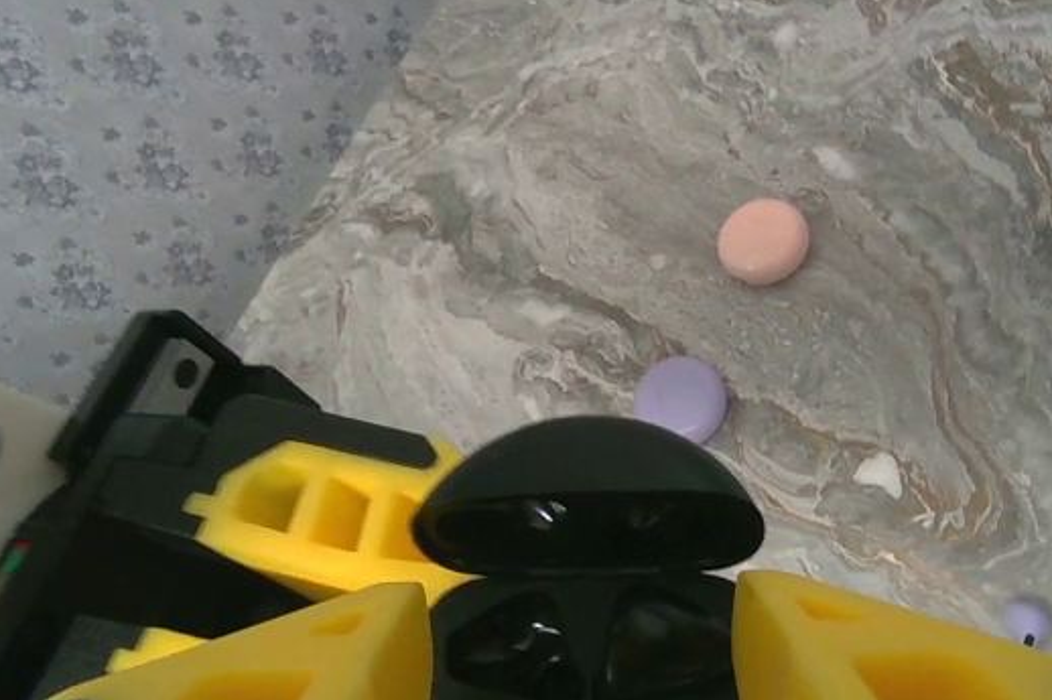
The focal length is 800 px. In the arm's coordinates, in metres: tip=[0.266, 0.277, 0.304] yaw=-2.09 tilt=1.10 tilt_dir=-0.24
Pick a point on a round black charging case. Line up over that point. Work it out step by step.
Round black charging case: at (589, 642)
Spot straight below the gripper: (619, 627)
Offset right in the picture ~ -0.004 m
Offset up in the picture ~ -0.001 m
Picture right, in the arm's axes = (cos(yaw), sin(yaw)) = (cos(-2.09), sin(-2.09)) = (-0.496, -0.868)
Picture up, in the arm's axes = (-sin(yaw), cos(yaw)) = (0.868, -0.496)
Move = offset right * picture right + offset up * picture up = -0.004 * (-0.496, -0.868) + (-0.001) * (0.868, -0.496) = (0.001, 0.004) m
New position = tip + move = (0.266, 0.277) + (0.001, 0.004) = (0.267, 0.281) m
Length of the move = sqrt(0.001**2 + 0.004**2) = 0.004 m
Lined up already (within 0.02 m)? 0.004 < 0.02, so yes
